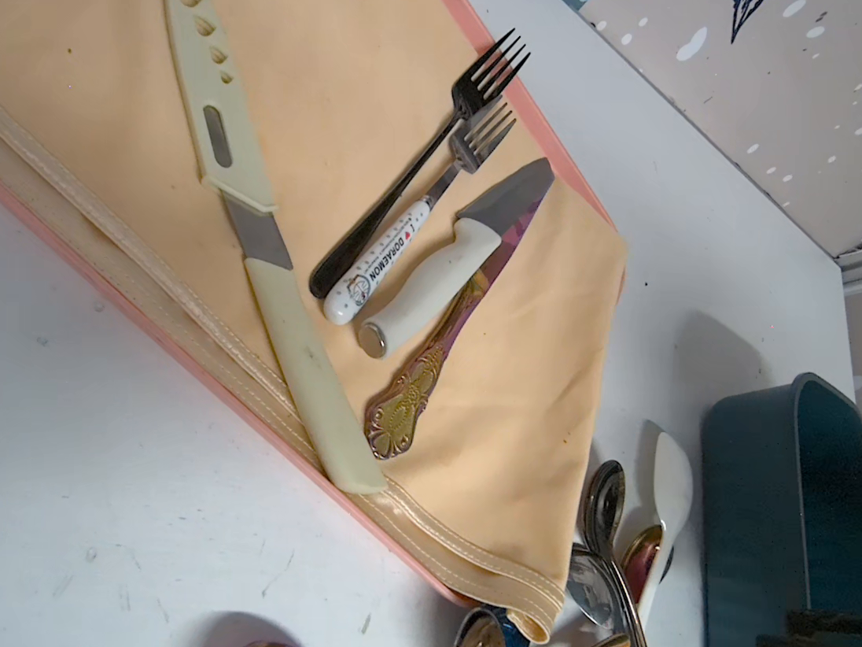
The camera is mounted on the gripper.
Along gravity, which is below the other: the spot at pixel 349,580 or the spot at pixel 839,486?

The spot at pixel 349,580

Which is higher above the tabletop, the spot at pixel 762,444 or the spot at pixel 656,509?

The spot at pixel 762,444

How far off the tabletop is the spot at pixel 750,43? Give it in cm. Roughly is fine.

5 centimetres

